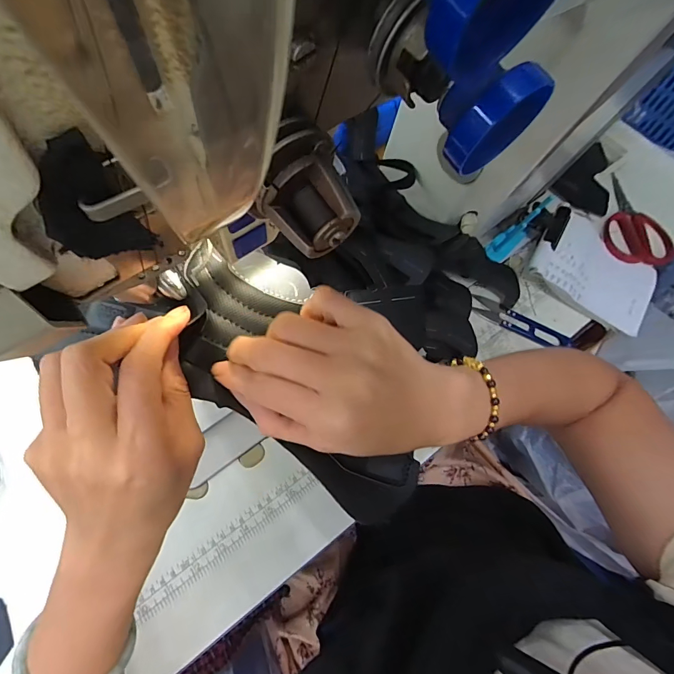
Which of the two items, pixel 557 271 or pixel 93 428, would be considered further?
pixel 557 271

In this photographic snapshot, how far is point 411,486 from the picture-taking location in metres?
0.23

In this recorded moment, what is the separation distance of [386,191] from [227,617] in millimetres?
424

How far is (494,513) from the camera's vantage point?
513mm

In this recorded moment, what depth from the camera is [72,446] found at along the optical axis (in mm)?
159

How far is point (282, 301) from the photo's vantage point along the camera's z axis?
221mm

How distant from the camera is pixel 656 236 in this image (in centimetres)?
48.1

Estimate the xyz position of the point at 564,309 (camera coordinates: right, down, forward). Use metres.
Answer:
(0.266, -0.033, 0.445)

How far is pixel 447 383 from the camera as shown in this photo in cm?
21.3

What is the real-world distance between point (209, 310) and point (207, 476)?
0.21 meters

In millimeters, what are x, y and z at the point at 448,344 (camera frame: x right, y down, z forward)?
(107, 8, 366)

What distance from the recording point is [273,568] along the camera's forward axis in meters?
0.34

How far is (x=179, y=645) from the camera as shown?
1.033ft

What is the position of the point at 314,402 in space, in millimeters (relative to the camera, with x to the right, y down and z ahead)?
(-10, 29, 169)

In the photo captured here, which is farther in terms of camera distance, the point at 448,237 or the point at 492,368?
the point at 448,237

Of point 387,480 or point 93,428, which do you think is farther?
point 387,480

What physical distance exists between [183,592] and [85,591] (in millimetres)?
165

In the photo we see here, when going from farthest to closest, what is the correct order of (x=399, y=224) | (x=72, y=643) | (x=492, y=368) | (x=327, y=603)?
(x=327, y=603), (x=399, y=224), (x=492, y=368), (x=72, y=643)

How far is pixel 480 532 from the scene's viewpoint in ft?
1.61

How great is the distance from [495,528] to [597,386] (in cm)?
29.4

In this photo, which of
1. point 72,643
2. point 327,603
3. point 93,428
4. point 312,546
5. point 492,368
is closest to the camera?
point 93,428

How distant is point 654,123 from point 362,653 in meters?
1.44

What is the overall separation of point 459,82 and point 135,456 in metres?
0.17
